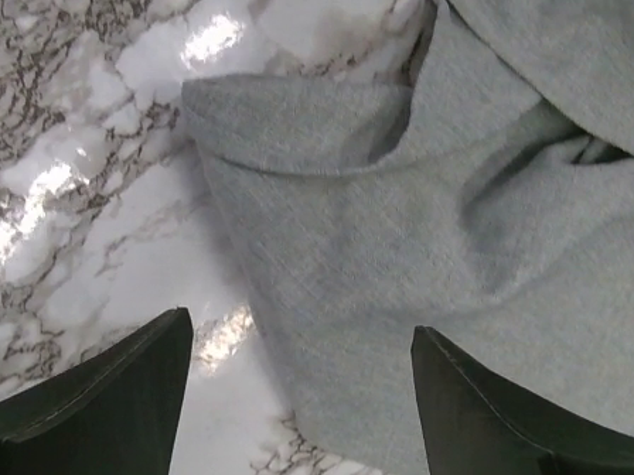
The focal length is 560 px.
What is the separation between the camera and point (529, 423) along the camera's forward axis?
81mm

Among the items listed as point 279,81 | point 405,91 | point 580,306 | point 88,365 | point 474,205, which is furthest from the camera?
point 580,306

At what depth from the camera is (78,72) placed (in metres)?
0.208

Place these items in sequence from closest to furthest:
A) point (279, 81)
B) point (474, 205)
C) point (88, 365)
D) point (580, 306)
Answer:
point (88, 365) → point (279, 81) → point (474, 205) → point (580, 306)

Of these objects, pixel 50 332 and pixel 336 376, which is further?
pixel 336 376

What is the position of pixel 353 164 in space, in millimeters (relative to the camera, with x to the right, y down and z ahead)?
(14, -28, 220)

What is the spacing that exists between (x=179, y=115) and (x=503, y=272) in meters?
0.145

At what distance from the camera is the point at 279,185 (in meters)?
0.210

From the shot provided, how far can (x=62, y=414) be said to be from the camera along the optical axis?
8.5cm

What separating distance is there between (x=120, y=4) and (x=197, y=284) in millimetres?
111

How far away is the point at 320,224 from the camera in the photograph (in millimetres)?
214

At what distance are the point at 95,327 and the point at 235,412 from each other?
7.1 cm

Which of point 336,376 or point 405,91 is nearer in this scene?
point 405,91

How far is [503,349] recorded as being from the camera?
289 millimetres

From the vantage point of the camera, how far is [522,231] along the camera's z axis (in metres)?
0.237

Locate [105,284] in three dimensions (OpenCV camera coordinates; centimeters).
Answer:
(-8.4, 1.9, 21.9)

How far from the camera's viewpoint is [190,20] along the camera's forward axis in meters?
0.219

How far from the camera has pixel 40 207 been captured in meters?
0.209

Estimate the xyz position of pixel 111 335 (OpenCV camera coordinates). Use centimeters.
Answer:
(-8.3, 4.0, 22.3)

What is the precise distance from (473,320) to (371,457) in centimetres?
8.6

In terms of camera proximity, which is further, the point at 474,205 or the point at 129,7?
the point at 474,205

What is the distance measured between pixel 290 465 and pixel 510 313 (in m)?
0.136

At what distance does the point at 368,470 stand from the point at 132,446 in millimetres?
188
